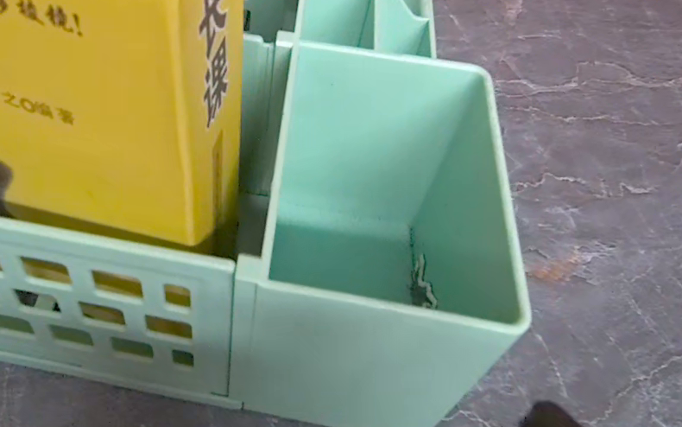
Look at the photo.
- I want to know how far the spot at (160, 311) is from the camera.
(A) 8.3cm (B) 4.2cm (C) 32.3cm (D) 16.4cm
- D
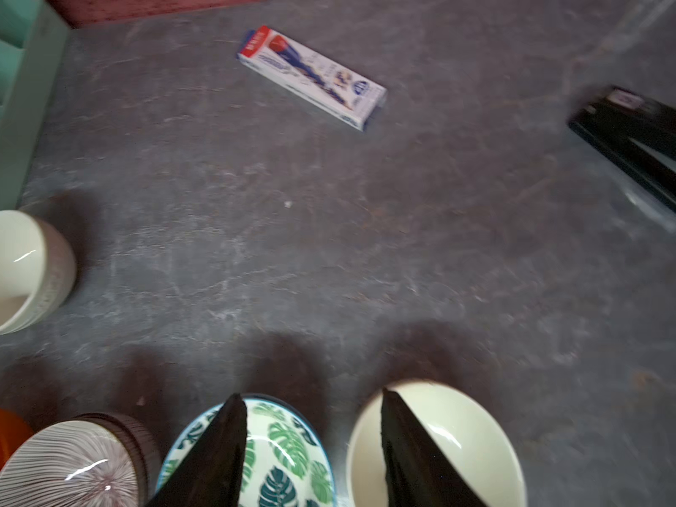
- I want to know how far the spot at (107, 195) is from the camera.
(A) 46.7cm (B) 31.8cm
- B
